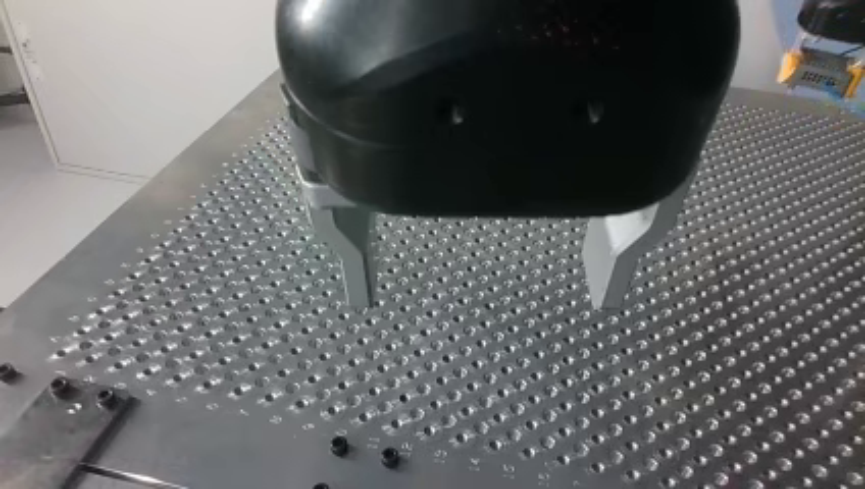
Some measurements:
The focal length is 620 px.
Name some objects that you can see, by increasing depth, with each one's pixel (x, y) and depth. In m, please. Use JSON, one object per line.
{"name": "black bolt", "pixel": [390, 459], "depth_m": 0.348}
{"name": "black bolt", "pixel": [339, 445], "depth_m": 0.358}
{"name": "black bolt", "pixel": [107, 398], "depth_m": 0.361}
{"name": "black bolt", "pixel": [60, 388], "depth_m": 0.364}
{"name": "black bolt", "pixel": [7, 371], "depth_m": 0.376}
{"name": "white cabinet", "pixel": [119, 86], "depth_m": 1.645}

